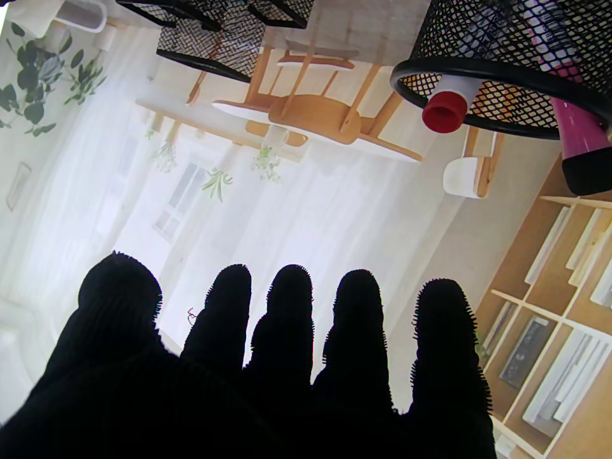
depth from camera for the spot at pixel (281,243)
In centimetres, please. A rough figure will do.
51 centimetres.
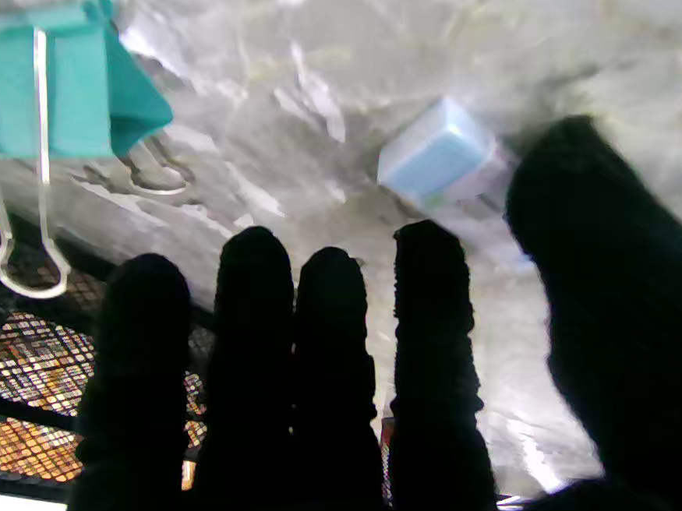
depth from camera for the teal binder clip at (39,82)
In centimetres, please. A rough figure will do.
8 centimetres.
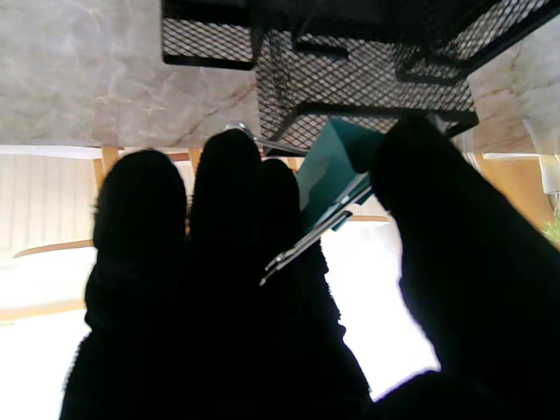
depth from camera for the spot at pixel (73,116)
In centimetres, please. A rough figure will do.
28 centimetres.
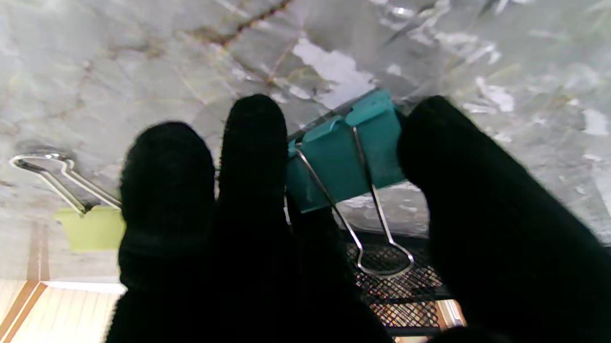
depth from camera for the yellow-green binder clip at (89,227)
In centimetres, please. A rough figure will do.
16 centimetres.
